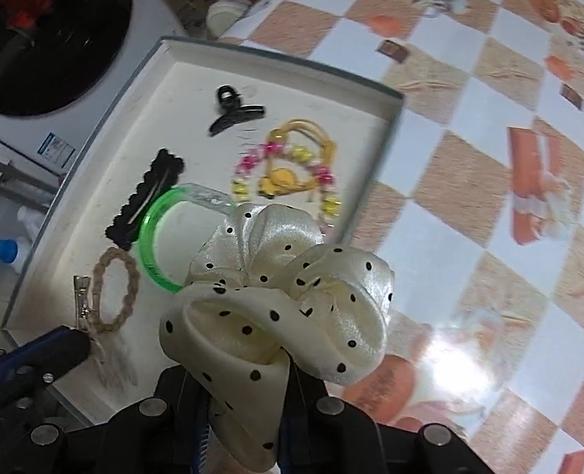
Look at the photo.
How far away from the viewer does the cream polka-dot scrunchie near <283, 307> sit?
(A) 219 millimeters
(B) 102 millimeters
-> (B) 102 millimeters
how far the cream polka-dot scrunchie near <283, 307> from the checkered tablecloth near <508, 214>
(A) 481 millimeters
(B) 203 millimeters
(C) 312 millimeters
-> (B) 203 millimeters
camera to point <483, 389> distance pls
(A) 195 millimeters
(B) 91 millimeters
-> (A) 195 millimeters
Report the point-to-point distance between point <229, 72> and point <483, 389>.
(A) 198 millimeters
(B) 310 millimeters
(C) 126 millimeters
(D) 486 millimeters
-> (B) 310 millimeters
